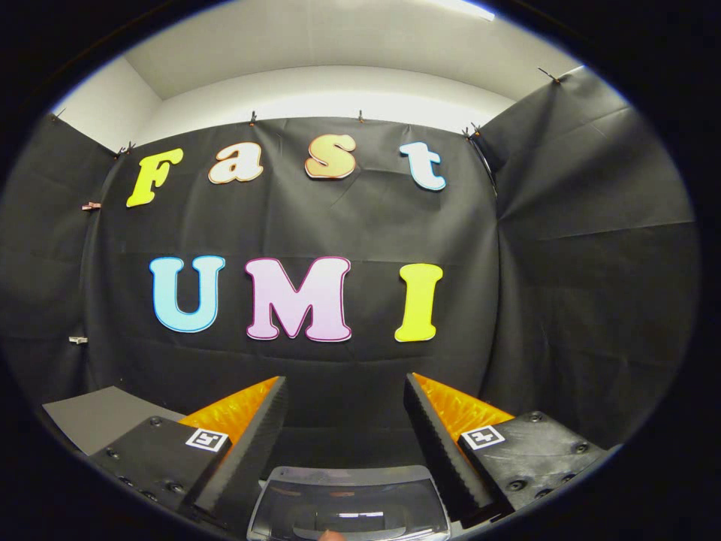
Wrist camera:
Please report the distance between the lens and the point at 175,400.
0.636 metres.

Estimate the camera's range to the point at 253,219.
0.793 metres.

What's the distance from my viewpoint to the point at 242,146?
0.818 metres.

What's the z-distance of the point at 340,406 from the camera?
0.727 metres.

